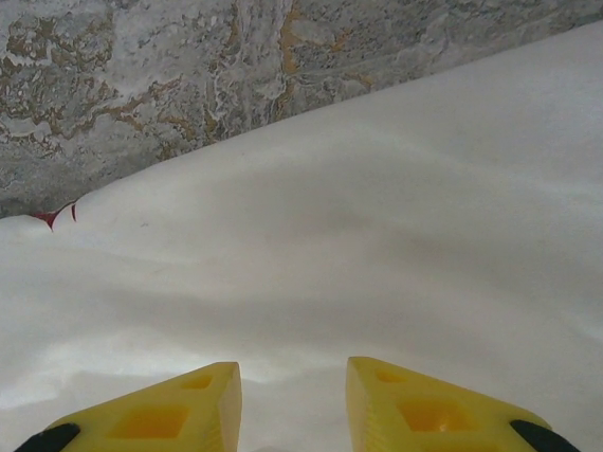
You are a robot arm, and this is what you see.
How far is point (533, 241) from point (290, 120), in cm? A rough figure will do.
Estimated: 8 cm.
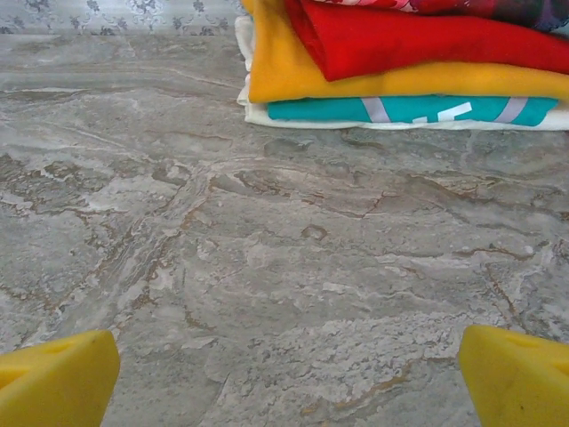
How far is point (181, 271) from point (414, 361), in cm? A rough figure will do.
Estimated: 12 cm.
